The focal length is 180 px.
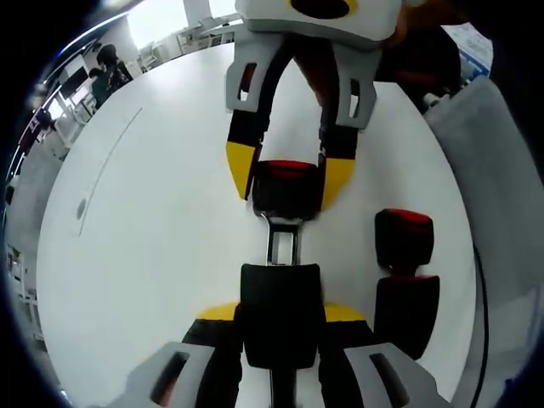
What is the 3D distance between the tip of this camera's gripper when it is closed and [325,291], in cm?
3.3

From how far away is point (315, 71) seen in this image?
0.100m

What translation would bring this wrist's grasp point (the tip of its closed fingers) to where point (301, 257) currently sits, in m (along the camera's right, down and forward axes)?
(0.013, -0.027, 0.022)

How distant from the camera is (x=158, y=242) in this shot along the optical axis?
145mm

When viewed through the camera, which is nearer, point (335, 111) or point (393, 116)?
point (335, 111)

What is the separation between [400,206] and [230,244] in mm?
164

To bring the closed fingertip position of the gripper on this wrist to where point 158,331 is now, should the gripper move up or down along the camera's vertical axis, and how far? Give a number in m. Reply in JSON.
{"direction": "down", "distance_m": 0.050}

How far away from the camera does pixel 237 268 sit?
0.136 metres

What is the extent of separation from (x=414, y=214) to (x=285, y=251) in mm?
109

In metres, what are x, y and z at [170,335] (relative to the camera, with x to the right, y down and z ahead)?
(-0.099, 0.107, 0.114)

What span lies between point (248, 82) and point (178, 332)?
20.1cm

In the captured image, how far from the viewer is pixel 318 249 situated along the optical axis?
0.140 metres

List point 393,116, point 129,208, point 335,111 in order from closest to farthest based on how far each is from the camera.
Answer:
point 335,111 → point 129,208 → point 393,116

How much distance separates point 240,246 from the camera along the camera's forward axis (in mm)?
143

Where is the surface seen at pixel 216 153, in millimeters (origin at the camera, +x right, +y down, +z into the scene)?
(-69, -68, 179)

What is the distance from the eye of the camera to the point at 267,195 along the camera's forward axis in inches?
5.03

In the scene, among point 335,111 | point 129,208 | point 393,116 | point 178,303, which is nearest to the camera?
point 335,111

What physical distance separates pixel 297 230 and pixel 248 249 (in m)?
0.041

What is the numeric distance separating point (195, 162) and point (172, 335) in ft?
0.579

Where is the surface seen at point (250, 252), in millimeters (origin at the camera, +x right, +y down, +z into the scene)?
(-23, 29, 141)

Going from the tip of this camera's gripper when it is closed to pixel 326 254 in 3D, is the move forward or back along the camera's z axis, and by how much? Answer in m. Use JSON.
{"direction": "forward", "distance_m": 0.022}

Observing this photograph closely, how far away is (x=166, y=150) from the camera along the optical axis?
7.37 inches

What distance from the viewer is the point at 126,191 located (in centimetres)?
17.0

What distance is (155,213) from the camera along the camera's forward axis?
156mm

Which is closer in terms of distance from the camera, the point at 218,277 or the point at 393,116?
the point at 218,277

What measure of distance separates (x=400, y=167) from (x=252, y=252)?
0.600ft
